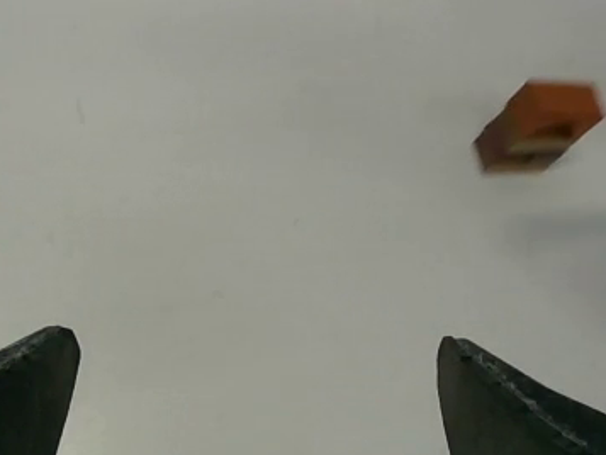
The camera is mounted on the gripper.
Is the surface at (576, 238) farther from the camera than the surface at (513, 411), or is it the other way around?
It would be the surface at (576, 238).
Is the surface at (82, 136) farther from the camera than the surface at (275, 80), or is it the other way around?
It would be the surface at (275, 80).
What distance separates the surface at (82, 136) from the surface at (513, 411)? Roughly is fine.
My estimate is 387 millimetres.
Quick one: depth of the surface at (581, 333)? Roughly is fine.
I'd estimate 498 millimetres.
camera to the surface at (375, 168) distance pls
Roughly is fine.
I'd say 499 millimetres.
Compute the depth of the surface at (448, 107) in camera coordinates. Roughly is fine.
Around 549 millimetres.
